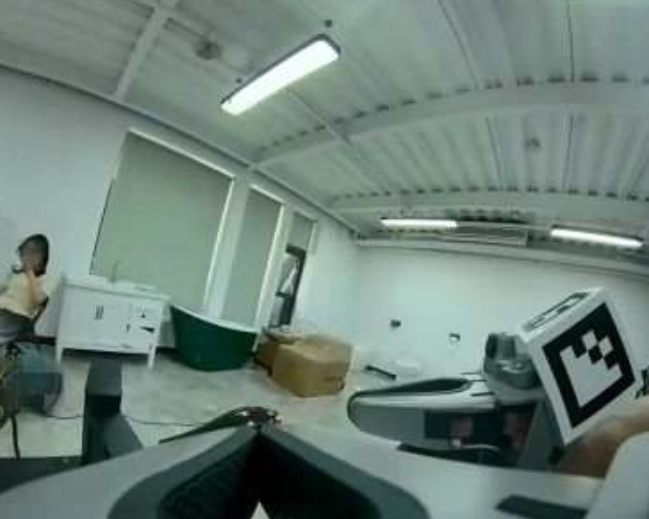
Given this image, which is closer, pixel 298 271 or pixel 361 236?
pixel 298 271

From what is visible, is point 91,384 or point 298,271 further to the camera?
point 298,271

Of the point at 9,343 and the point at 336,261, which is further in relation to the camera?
the point at 336,261

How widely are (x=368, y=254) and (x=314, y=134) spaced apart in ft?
10.451

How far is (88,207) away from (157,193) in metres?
0.834

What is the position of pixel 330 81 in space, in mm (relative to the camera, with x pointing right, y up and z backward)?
(116, 1522, -2173)

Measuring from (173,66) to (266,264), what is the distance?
293.2 centimetres

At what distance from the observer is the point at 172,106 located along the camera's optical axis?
2518 millimetres

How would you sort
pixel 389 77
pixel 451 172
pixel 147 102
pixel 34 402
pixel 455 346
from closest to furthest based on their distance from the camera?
pixel 34 402 < pixel 389 77 < pixel 147 102 < pixel 451 172 < pixel 455 346

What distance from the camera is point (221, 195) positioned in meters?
3.482

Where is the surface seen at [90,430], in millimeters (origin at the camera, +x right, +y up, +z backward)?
(-276, -208, -203)

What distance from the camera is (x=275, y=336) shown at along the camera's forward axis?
3.413 meters

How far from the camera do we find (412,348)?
4.800 m

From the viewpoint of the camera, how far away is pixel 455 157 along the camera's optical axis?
2911 mm

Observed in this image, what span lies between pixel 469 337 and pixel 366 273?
2272 mm

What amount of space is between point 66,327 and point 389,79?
3426 millimetres

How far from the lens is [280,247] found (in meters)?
4.350

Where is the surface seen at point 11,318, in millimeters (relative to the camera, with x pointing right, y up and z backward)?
(-2037, -327, -985)

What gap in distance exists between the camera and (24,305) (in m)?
1.103

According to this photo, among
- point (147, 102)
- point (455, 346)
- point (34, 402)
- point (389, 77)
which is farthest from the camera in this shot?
point (455, 346)

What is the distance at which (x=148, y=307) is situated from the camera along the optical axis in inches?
85.77

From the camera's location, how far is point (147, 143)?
102.40 inches

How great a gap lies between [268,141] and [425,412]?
11.705 ft
